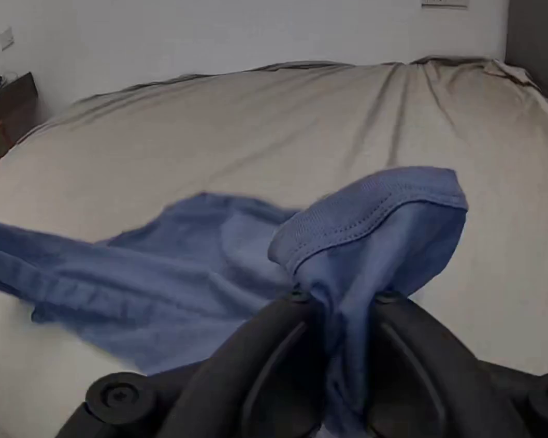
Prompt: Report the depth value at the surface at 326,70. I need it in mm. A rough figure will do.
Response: approximately 870 mm

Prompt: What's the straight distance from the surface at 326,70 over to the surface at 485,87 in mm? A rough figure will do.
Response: approximately 511 mm

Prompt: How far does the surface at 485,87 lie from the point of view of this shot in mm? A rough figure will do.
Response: approximately 595 mm

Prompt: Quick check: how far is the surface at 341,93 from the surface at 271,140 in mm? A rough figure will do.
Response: approximately 278 mm

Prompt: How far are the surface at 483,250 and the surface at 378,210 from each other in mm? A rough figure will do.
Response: approximately 261 mm

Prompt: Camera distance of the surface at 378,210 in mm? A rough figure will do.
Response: approximately 101 mm

